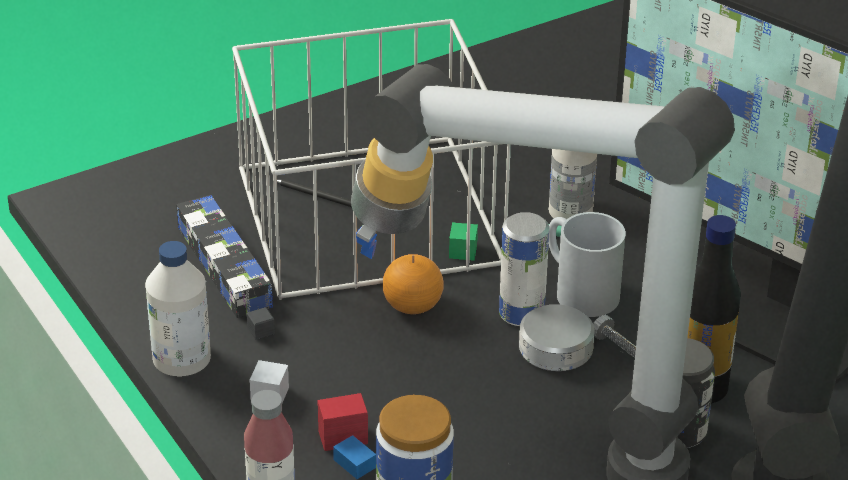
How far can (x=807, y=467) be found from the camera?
2084 mm

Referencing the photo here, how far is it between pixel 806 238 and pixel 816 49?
0.805 feet

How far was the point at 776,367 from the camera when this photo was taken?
2056mm

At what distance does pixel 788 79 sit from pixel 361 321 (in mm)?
565

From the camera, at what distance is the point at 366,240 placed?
86.34 inches

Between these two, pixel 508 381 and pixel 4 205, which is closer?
pixel 508 381

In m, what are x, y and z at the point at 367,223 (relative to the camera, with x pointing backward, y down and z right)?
(-2.196, -0.018, -0.060)

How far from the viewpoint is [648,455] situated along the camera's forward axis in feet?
6.988

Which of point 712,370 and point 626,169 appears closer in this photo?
point 712,370

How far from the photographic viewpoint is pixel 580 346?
2.320 meters

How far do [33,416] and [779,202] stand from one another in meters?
0.930

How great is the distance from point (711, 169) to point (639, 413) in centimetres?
38.6

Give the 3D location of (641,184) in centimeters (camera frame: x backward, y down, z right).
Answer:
(-245.4, -6.6, 25.9)

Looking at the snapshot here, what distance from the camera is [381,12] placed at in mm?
4441

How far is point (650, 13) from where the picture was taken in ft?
7.589

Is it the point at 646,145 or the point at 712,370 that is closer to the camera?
the point at 646,145

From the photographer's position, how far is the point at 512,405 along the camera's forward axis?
2.290m
